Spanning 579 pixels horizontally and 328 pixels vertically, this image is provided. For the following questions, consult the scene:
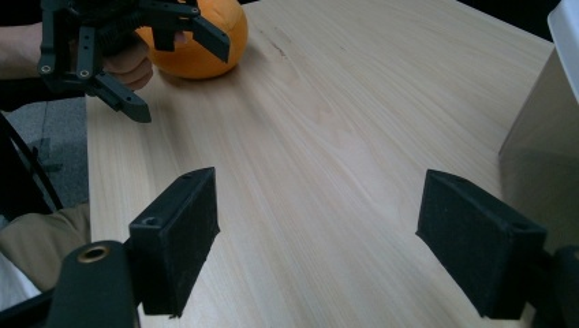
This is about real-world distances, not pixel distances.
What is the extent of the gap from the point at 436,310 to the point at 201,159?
0.776 ft

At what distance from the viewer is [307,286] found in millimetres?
214

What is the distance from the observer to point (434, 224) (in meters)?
0.092

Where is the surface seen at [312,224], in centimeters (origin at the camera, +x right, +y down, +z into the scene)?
(1.9, 5.0, 24.5)

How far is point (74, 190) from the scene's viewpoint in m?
1.159

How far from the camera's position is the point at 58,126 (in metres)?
1.413

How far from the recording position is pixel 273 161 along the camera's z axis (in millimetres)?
292

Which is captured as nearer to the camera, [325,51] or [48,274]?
[48,274]

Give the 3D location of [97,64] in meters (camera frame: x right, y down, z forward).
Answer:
(-0.144, -0.074, 0.221)

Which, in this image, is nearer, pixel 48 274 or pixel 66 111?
pixel 48 274

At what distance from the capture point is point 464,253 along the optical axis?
0.079m

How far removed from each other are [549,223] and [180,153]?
30.4 cm

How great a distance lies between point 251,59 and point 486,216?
395 mm

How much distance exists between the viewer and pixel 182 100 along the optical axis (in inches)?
14.35

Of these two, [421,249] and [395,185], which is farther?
[395,185]

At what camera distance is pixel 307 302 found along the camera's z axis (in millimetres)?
206

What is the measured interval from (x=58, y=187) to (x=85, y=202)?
1.019 metres
